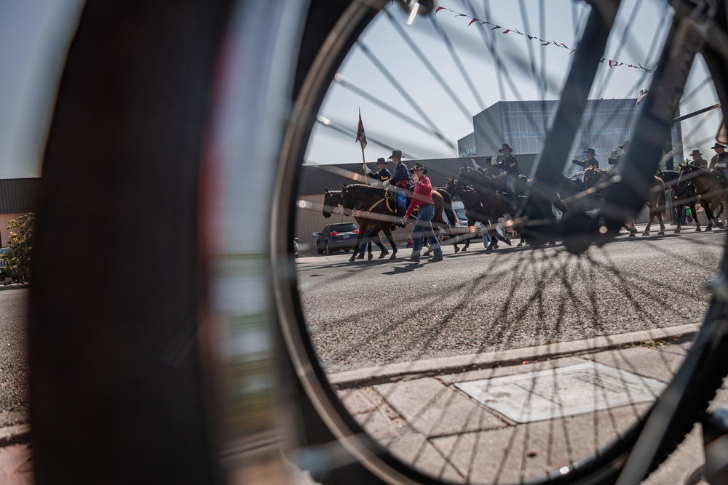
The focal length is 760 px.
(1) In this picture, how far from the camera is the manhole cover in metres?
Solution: 3.26
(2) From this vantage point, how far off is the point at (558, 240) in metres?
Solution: 2.98
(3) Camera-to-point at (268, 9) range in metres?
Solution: 1.86
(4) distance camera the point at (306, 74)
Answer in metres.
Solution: 2.08
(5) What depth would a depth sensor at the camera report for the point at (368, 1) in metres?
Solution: 2.11
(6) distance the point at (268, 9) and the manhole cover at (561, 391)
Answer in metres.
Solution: 2.14
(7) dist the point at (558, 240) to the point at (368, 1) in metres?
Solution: 1.33
